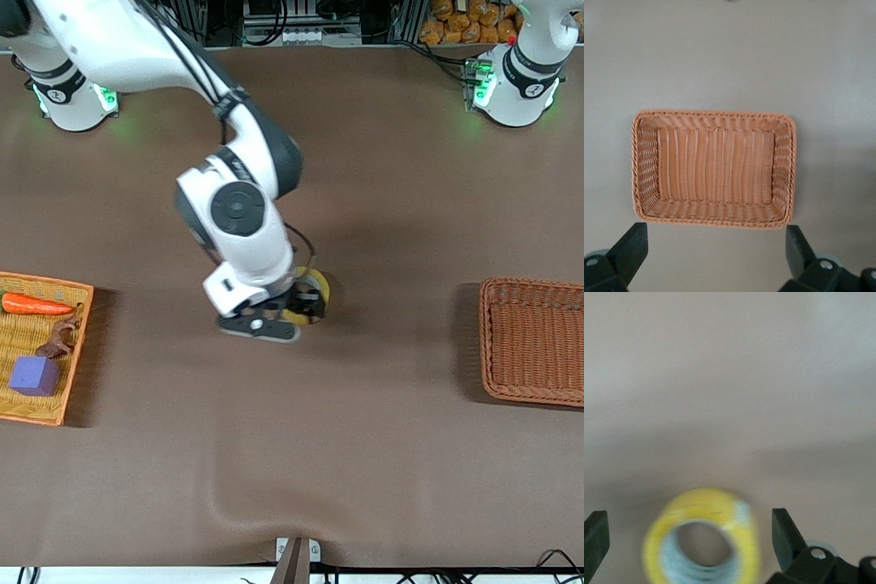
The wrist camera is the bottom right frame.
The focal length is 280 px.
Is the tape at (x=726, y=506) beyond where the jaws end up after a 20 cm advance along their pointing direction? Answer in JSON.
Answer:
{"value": false}
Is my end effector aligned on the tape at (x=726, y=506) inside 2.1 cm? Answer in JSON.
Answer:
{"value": false}
